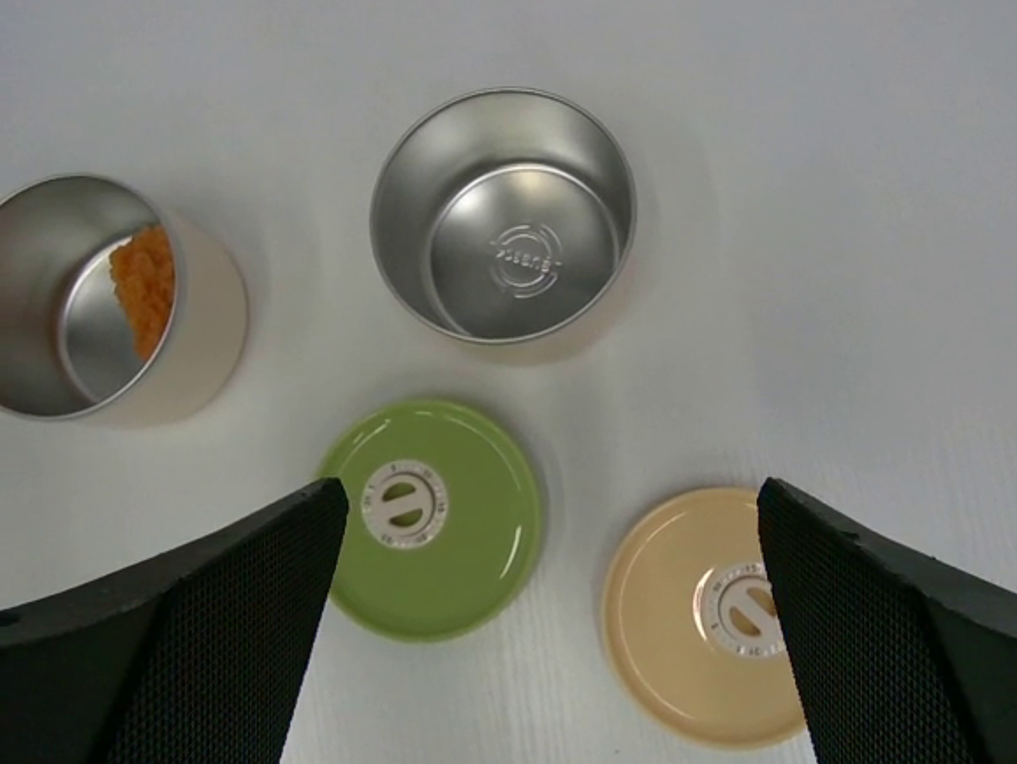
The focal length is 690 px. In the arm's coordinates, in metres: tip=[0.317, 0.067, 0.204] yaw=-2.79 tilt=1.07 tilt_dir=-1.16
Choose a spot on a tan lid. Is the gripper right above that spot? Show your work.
Tan lid: at (690, 618)
Going straight down, the gripper lands at: (593, 511)
Gap right in the picture ≈ 0.045 m
Gap up in the picture ≈ -0.048 m
Picture right, in the arm's axes = (cos(yaw), sin(yaw)) = (cos(-2.79), sin(-2.79)) = (-0.939, -0.344)
Picture up, in the arm's axes = (-sin(yaw), cos(yaw)) = (0.344, -0.939)
Move = gap right * picture right + gap up * picture up = 0.045 * (-0.939, -0.344) + (-0.048) * (0.344, -0.939) = (-0.059, 0.030) m
New position = tip + move = (0.317, 0.067) + (-0.059, 0.030) = (0.258, 0.097) m
Length of the move = sqrt((-0.059)^2 + 0.030^2) = 0.066 m
Lined up (within 0.02 m)? 0.066 >= 0.02, so no
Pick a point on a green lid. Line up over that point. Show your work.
Green lid: at (440, 550)
Going straight down, the gripper lands at: (593, 511)
Gap right in the picture ≈ -0.072 m
Gap up in the picture ≈ -0.018 m
Picture right, in the arm's axes = (cos(yaw), sin(yaw)) = (cos(-2.79), sin(-2.79)) = (-0.939, -0.344)
Picture up, in the arm's axes = (-sin(yaw), cos(yaw)) = (0.344, -0.939)
Move = gap right * picture right + gap up * picture up = -0.072 * (-0.939, -0.344) + (-0.018) * (0.344, -0.939) = (0.061, 0.042) m
New position = tip + move = (0.317, 0.067) + (0.061, 0.042) = (0.378, 0.109) m
Length of the move = sqrt(0.061^2 + 0.042^2) = 0.074 m
Lined up before moving (within 0.02 m)? 0.074 >= 0.02, so no
